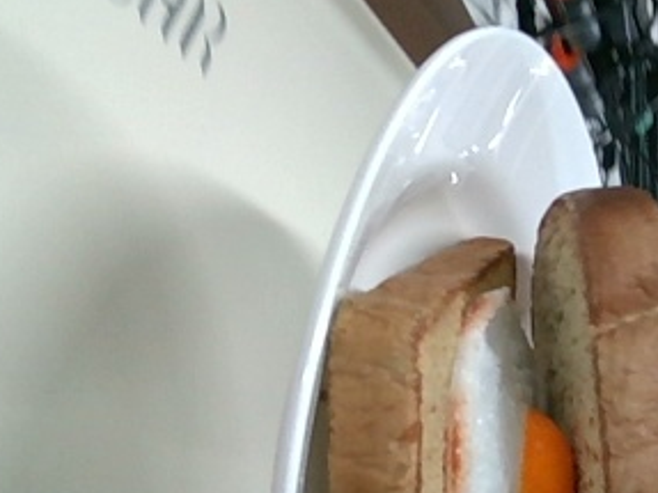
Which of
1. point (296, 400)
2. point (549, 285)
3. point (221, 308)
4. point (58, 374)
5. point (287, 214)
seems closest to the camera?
point (296, 400)

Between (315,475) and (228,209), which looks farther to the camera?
(228,209)

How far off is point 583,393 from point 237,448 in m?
0.14

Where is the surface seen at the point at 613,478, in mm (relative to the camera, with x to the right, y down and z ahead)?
(55, 45, 171)

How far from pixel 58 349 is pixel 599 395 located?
134 millimetres

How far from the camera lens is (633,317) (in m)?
0.18

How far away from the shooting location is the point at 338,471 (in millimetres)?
152

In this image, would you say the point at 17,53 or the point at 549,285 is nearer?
the point at 549,285

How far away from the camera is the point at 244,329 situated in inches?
11.95

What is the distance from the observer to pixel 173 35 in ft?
0.95

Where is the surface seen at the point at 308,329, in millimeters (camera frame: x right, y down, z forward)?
(-3, 13, 145)

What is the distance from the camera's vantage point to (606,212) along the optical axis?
0.623 feet

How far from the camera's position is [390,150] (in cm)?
16.5

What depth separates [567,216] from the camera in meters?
0.20

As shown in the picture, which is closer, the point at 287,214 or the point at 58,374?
the point at 58,374

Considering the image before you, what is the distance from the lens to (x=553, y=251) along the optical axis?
20.5 centimetres

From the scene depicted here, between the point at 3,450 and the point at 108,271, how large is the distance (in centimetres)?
5.8

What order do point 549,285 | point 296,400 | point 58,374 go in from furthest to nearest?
point 58,374 → point 549,285 → point 296,400

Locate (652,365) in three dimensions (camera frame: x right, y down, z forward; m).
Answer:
(0.064, 0.024, 0.175)

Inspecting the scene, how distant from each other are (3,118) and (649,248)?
0.16 m

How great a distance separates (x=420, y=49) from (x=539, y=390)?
326mm

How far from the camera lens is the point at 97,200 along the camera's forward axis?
0.811 feet

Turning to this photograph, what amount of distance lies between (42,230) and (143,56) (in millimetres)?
72
